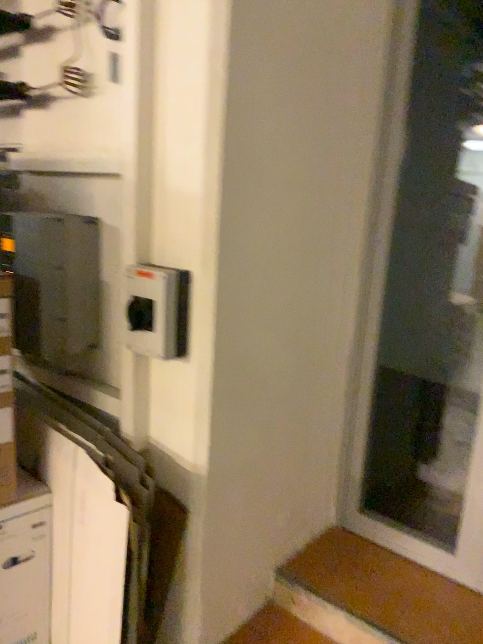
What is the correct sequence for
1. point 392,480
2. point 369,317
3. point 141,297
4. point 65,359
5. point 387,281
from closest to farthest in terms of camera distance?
point 141,297 → point 65,359 → point 369,317 → point 392,480 → point 387,281

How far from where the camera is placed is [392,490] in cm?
246

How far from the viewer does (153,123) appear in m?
1.41

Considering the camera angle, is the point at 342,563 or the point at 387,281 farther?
the point at 387,281

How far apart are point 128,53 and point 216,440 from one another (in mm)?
1126

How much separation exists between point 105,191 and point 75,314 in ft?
1.30

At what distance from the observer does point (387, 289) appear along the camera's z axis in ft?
9.57

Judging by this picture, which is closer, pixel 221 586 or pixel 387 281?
pixel 221 586

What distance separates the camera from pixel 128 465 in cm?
147

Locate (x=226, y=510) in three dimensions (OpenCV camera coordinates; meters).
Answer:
(-0.04, 0.58, 1.60)

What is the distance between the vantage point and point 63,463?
1.54 metres

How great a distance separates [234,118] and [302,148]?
0.28 m

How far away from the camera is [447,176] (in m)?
3.90

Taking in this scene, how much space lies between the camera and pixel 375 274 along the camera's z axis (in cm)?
196

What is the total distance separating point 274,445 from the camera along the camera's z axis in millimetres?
1727

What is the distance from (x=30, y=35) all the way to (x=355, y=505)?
209 cm

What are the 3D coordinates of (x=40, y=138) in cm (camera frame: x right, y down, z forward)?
(-71, -63, 190)

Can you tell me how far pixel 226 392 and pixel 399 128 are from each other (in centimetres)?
114

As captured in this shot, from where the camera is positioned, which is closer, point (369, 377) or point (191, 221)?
point (191, 221)

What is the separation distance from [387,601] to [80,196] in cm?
171

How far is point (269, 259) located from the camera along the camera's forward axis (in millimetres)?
1524

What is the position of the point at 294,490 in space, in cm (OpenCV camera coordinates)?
(19, 62, 189)

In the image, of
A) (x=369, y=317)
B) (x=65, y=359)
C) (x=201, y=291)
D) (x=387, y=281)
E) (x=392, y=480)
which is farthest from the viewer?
(x=387, y=281)
